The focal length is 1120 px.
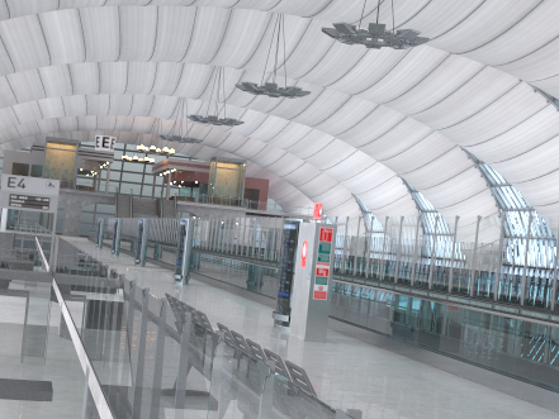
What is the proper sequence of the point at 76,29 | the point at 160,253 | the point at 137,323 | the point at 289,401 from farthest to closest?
the point at 76,29 → the point at 160,253 → the point at 137,323 → the point at 289,401

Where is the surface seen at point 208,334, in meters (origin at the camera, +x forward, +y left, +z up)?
(4.73, 0.30, -0.53)

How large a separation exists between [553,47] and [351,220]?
27.2 m

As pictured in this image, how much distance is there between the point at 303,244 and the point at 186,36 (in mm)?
47282

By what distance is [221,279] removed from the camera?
3240cm

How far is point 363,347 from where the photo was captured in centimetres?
1689

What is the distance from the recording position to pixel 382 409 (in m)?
10.4

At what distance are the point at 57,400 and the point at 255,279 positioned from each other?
15908 millimetres

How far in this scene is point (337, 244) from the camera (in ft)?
86.1

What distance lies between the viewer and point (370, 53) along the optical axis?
64.5 meters

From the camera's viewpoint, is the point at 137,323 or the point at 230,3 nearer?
the point at 137,323

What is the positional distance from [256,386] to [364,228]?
2069 cm

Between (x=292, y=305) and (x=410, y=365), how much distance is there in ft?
11.9

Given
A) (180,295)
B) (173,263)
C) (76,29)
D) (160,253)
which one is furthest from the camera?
(76,29)

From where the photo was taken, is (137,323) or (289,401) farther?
(137,323)

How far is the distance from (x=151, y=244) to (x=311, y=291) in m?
34.9

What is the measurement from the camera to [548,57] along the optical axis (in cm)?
5033

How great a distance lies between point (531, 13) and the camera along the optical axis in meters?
47.3

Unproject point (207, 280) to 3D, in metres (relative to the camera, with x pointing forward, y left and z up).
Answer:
(34.17, 2.18, -2.16)

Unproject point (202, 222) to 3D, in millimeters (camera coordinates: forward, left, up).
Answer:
(47387, 3226, -541)

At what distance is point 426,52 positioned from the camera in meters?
63.8

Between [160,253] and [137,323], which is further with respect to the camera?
[160,253]

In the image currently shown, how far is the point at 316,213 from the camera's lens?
17.8m
